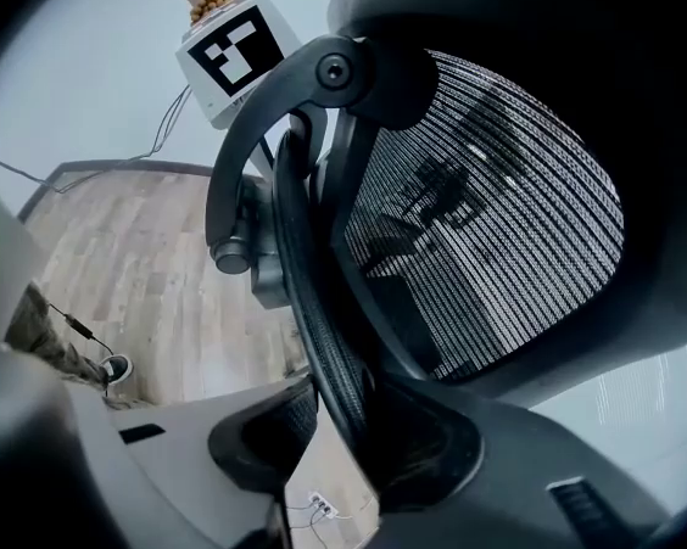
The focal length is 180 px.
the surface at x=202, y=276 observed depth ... 854 millimetres
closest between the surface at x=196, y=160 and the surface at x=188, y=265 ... The surface at x=188, y=265
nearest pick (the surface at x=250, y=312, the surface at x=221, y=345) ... The surface at x=221, y=345
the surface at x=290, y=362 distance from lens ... 863 millimetres
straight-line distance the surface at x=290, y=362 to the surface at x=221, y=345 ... 350 millimetres
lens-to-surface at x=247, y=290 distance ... 961 millimetres
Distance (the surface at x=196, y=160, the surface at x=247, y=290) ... 1237 millimetres
